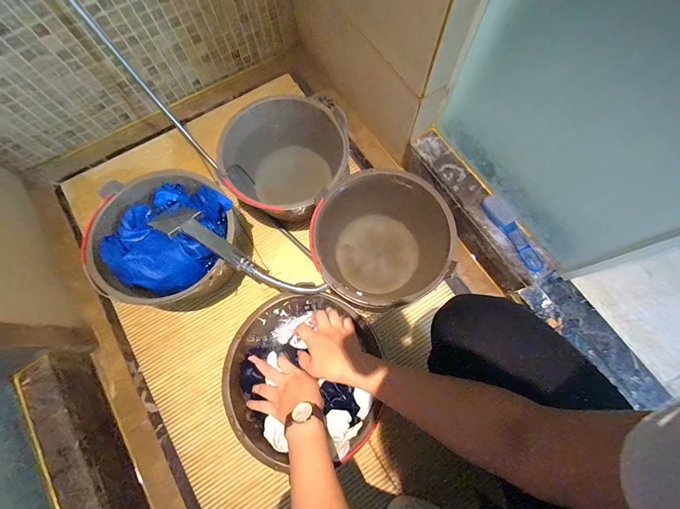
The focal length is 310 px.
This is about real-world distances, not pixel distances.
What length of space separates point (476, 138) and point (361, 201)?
284 millimetres

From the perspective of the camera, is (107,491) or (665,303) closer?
(107,491)

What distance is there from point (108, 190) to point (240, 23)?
589 millimetres

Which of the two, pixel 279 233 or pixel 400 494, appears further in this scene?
pixel 279 233

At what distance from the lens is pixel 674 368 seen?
0.677 metres

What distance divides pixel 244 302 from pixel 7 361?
428mm

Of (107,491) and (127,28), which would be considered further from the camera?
(127,28)

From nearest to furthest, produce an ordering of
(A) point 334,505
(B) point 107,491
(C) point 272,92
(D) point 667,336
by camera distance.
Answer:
(A) point 334,505, (B) point 107,491, (D) point 667,336, (C) point 272,92

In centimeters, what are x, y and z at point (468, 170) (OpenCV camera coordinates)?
(30.5, -19.9, 72.8)

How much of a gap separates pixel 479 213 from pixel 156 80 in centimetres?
92.6

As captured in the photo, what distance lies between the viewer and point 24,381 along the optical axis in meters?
0.600

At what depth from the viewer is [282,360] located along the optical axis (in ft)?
1.781

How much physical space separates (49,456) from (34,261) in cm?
47.0

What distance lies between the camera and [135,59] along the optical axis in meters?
0.786

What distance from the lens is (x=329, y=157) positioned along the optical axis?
0.788 metres

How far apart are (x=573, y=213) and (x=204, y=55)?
1.008 meters

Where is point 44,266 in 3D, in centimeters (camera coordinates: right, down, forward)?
(-76.1, 3.1, 80.1)

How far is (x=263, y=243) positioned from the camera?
79.1cm

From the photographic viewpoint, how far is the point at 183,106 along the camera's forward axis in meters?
0.919

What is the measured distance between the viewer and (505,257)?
0.675 metres

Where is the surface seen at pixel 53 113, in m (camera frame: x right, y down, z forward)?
(-0.716, -0.353, 0.780)

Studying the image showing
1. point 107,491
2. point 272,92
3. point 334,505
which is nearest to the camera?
point 334,505

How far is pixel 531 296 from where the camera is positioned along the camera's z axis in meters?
0.701
